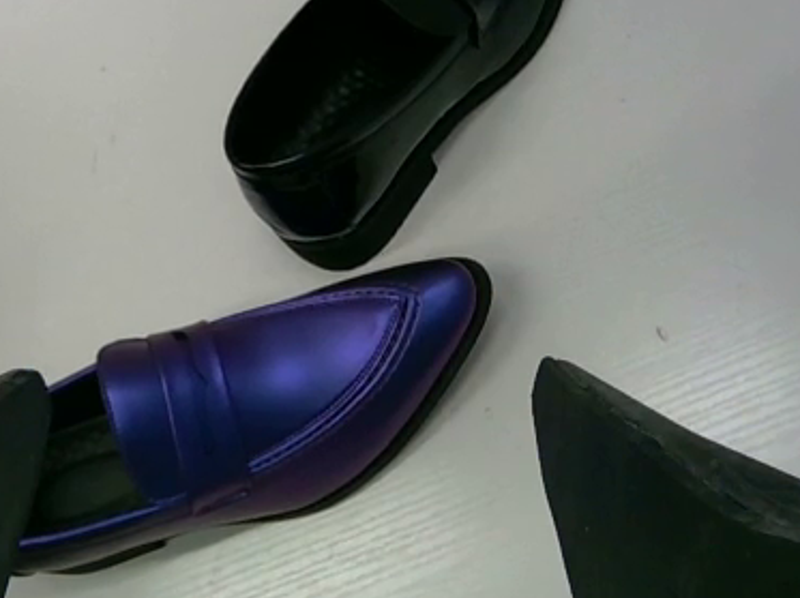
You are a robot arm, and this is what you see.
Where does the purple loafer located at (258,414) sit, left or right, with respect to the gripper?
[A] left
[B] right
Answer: [A] left
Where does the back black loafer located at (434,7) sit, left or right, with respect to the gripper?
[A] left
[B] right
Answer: [B] right
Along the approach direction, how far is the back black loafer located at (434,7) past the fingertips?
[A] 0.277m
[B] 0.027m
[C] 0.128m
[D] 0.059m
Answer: [A] 0.277m
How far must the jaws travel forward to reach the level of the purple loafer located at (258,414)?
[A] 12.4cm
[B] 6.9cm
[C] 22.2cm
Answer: [A] 12.4cm
